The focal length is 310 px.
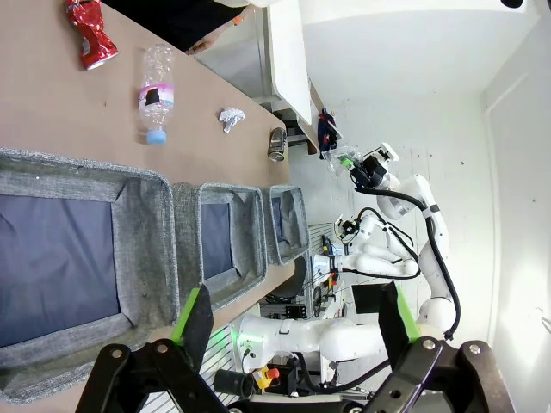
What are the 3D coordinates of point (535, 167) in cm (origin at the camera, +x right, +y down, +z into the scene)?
(236.5, -40.5, 215.6)

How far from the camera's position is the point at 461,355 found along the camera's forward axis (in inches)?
3.39

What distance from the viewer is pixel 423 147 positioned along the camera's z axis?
11.655 feet

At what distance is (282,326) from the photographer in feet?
3.288

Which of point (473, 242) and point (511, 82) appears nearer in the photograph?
point (511, 82)

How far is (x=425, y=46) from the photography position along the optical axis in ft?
7.606

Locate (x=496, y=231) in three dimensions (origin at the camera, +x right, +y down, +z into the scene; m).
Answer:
(2.697, 0.244, 3.203)

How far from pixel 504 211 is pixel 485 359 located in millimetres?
3875

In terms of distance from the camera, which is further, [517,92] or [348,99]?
[348,99]

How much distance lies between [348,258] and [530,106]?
219.6cm

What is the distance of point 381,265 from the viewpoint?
2.238 metres

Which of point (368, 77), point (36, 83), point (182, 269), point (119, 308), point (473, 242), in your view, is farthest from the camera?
point (473, 242)

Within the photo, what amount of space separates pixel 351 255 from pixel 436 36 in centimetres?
198.7

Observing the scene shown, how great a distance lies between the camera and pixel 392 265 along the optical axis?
2.247m

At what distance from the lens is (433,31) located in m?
2.027

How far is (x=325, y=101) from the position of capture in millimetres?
3906

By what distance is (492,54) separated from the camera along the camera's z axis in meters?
2.184

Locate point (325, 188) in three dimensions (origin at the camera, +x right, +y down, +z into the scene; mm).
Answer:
(570, -275, 3786)

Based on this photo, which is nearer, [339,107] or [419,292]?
[419,292]

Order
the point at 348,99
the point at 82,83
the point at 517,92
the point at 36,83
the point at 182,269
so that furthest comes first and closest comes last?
the point at 348,99 > the point at 517,92 > the point at 182,269 > the point at 82,83 > the point at 36,83

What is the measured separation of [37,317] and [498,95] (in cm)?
391.3

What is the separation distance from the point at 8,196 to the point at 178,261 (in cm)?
29.1

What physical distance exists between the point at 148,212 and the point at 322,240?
6.881 feet
